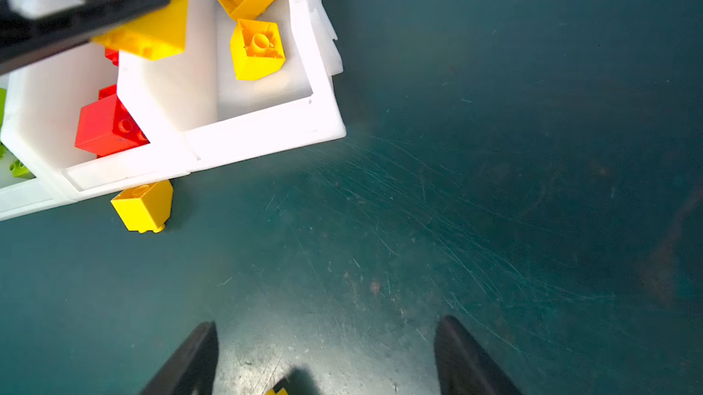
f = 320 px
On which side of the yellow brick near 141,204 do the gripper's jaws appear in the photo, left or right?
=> Right.
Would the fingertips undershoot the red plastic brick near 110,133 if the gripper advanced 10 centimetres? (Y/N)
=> Y.
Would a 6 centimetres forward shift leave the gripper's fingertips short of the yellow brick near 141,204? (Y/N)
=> Y.
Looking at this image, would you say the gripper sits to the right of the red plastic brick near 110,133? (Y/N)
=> Y.
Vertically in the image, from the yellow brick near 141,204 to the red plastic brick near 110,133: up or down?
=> Up.
